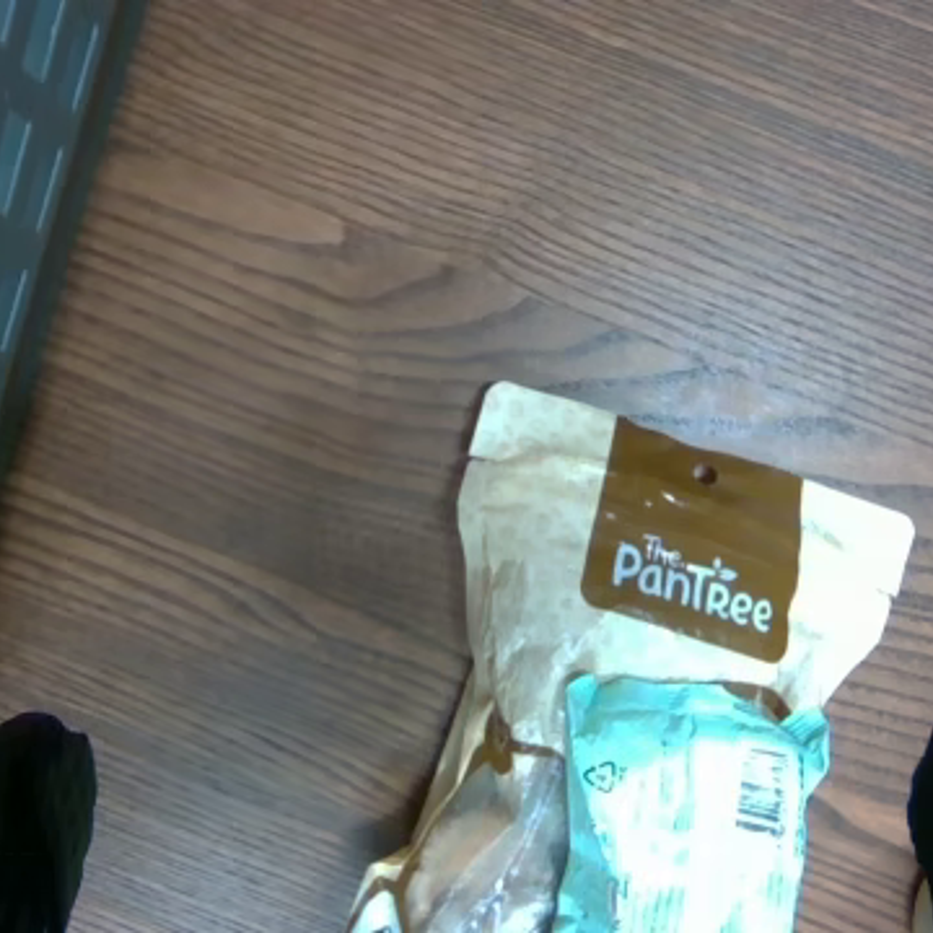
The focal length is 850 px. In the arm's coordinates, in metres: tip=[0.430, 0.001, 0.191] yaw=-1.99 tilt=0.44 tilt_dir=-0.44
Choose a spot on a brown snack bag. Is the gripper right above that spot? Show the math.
Brown snack bag: at (669, 566)
Where the gripper would land: (474, 569)
Gap right in the image ≈ 0.060 m
Gap up in the image ≈ 0.003 m
Image right, in the arm's axes = (cos(yaw), sin(yaw)) = (cos(-1.99), sin(-1.99)) = (-0.407, -0.913)
Image up, in the arm's axes = (-sin(yaw), cos(yaw)) = (0.913, -0.407)
Move = gap right * image right + gap up * image up = 0.060 * (-0.407, -0.913) + 0.003 * (0.913, -0.407) = (-0.022, -0.056) m
Target = tip + move = (0.430, 0.001) + (-0.022, -0.056) = (0.408, -0.055) m
Distance to move = sqrt((-0.022)^2 + (-0.056)^2) = 0.060 m
Lined up (within 0.02 m)? 0.060 >= 0.02, so no
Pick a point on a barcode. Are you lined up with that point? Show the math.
Barcode: at (760, 802)
Where the gripper would land: (474, 569)
Gap right in the image ≈ 0.082 m
Gap up in the image ≈ -0.061 m
Image right, in the arm's axes = (cos(yaw), sin(yaw)) = (cos(-1.99), sin(-1.99)) = (-0.407, -0.913)
Image up, in the arm's axes = (-sin(yaw), cos(yaw)) = (0.913, -0.407)
Move = gap right * image right + gap up * image up = 0.082 * (-0.407, -0.913) + (-0.061) * (0.913, -0.407) = (-0.089, -0.050) m
Target = tip + move = (0.430, 0.001) + (-0.089, -0.050) = (0.341, -0.049) m
Distance to move = sqrt((-0.089)^2 + (-0.050)^2) = 0.102 m
Lined up (within 0.02 m)? 0.102 >= 0.02, so no
